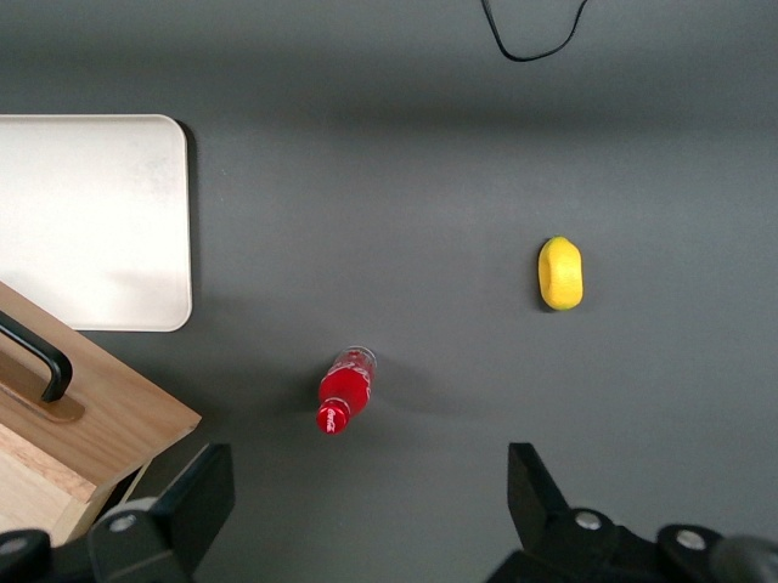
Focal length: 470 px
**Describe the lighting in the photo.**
Soft and uneven, with dim areas.

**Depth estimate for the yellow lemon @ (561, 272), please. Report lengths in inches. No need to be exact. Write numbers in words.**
twenty-one inches

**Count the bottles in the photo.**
There is one bottle.

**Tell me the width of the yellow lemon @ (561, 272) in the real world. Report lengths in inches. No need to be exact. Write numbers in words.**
two inches

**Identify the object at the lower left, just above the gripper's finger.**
It is a light wooden box or drawer with a black handle.

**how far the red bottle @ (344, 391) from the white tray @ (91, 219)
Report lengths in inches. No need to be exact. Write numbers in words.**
sixteen inches

